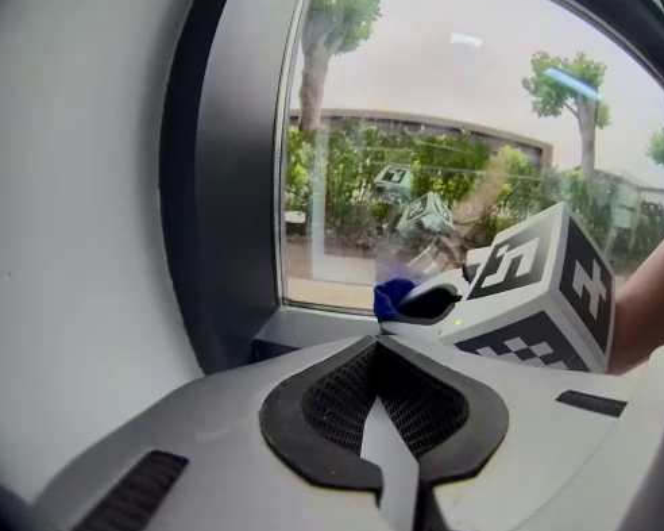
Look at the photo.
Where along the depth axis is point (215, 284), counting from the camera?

177 mm

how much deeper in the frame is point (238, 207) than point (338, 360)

104 mm

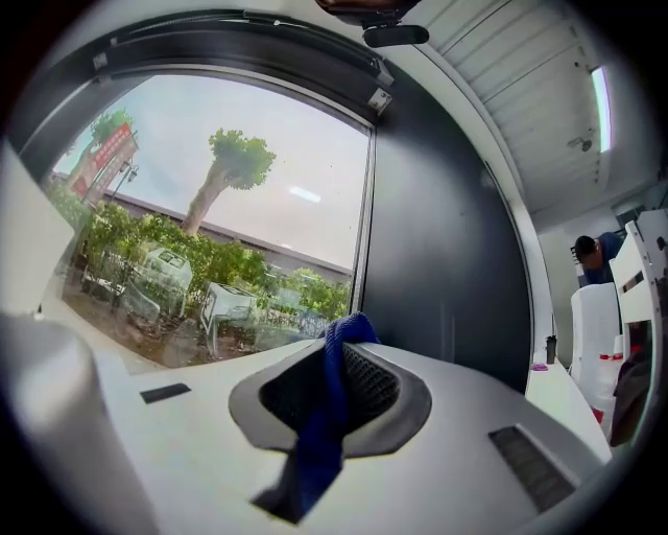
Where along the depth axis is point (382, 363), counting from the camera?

68 mm

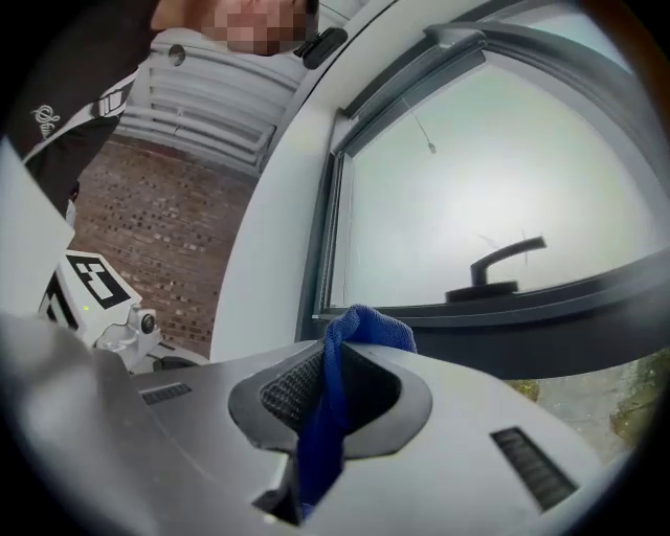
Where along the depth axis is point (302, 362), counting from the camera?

75 mm

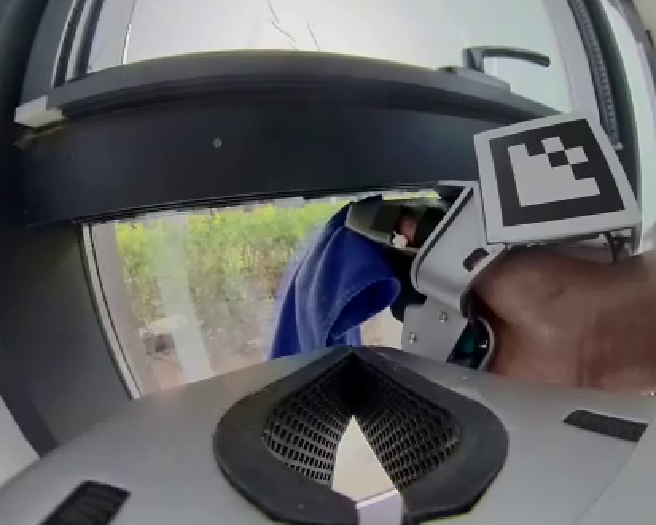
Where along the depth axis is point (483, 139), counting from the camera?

96 mm

